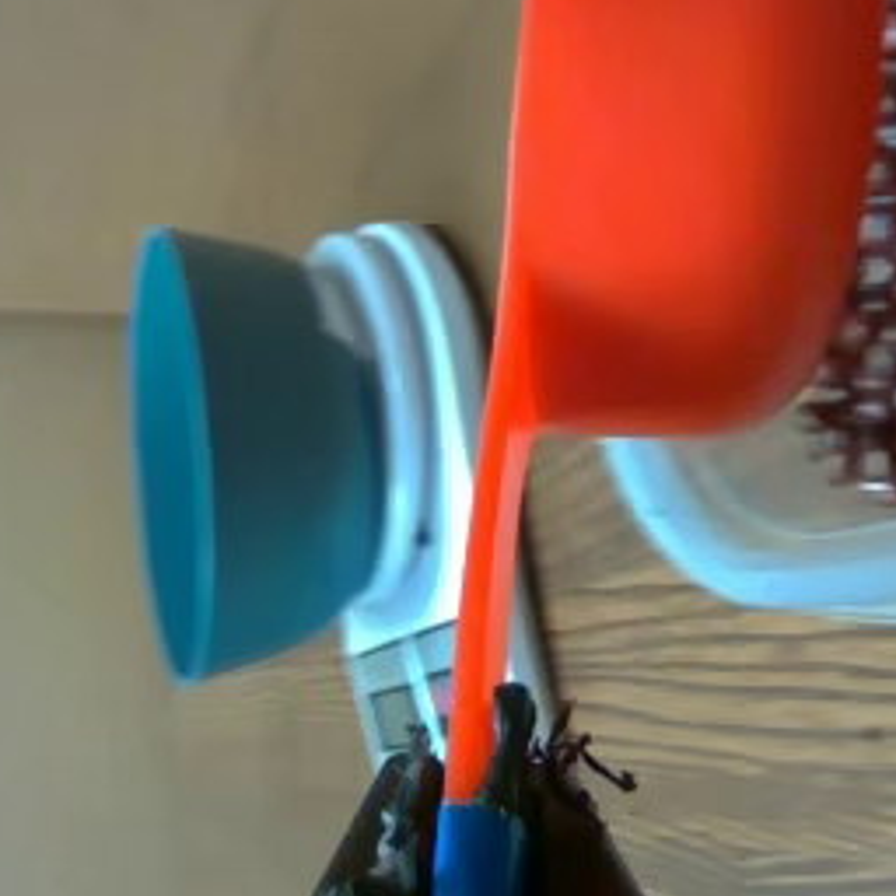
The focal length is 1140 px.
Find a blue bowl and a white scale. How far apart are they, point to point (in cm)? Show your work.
Blue bowl: pixel (253, 390), depth ≈ 35.3 cm
White scale: pixel (386, 278), depth ≈ 39.9 cm
Offset in the image plane ≈ 5.4 cm
Depth offset = 39.9 - 35.3 = 4.6 cm
Distance = √(offset in the image plane² + depth offset²) = √(5.4² + 4.6²) = 7.1 cm
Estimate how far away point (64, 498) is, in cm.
112.3
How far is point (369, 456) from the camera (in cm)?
38.0
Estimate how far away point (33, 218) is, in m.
0.897
